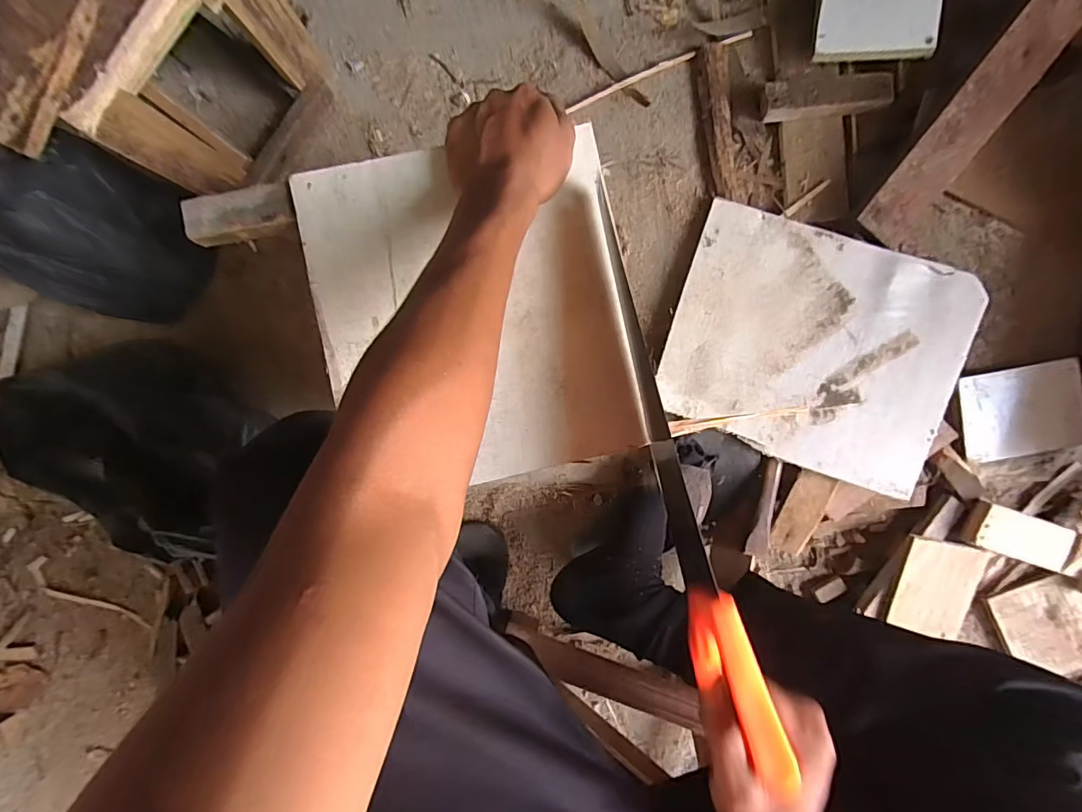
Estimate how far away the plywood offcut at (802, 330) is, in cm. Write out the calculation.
Opposite edges: (678, 301), (952, 393)
True size ≈ 33.3 cm
Size in the image = √((952 - 678)² + (393 - 301)²) = 289 px
Focal length ≈ 480 px
Distance = focal length · true size / size in the image = 480 · 33.3 / 289 = 55.3 cm
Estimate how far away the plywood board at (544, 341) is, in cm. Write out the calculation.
Opposite edges: (435, 148), (495, 483)
True size ≈ 27.5 cm
Size in the image = √((495 - 435)² + (483 - 148)²) = 340 px
Distance = focal length · true size / size in the image = 480 · 27.5 / 340 = 38.8 cm
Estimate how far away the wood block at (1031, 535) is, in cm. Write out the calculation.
Opposite edges: (979, 523), (1072, 553)
True size ≈ 11.6 cm
Size in the image = √((1072 - 979)² + (553 - 523)²) = 98 px
Distance = focal length · true size / size in the image = 480 · 11.6 / 98 = 56.8 cm
